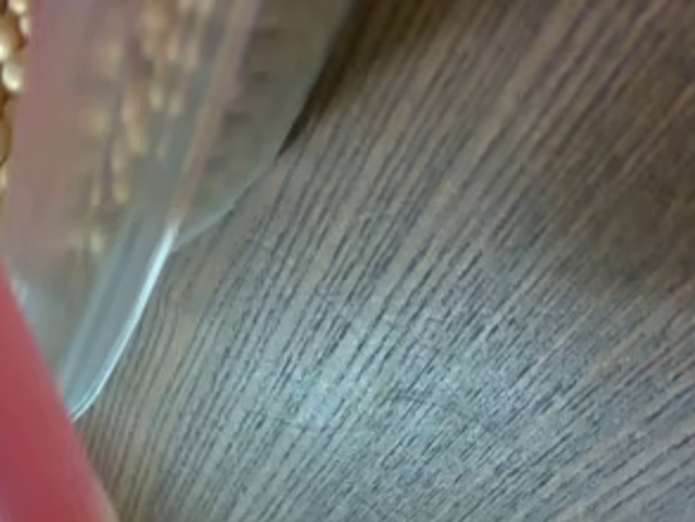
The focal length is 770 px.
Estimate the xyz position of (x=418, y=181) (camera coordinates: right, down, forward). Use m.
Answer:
(0.010, -0.012, 0.126)

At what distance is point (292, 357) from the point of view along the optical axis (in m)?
0.151

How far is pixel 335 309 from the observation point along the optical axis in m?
0.141

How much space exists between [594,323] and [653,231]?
16 mm

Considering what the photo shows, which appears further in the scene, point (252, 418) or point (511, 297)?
point (252, 418)

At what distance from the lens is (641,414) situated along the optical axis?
12.0 centimetres

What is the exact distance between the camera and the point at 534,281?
0.398ft

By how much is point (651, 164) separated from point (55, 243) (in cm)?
7.7

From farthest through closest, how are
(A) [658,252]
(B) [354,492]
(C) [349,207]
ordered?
(B) [354,492] > (C) [349,207] > (A) [658,252]

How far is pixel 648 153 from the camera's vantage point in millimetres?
109

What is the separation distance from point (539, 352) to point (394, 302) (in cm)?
2.5

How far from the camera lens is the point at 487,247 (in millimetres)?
124

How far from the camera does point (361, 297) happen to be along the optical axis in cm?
13.8

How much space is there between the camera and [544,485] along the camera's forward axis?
0.132 metres

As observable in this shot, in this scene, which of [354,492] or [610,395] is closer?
[610,395]

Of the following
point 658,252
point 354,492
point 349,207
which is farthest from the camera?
point 354,492

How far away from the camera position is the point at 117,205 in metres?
0.085

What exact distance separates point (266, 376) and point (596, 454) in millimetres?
63

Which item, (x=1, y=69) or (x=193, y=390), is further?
(x=193, y=390)

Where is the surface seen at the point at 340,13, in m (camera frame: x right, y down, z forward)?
(-0.002, -0.037, 0.120)

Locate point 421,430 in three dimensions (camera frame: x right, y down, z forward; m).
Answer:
(0.013, 0.031, 0.141)

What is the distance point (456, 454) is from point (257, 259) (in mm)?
51
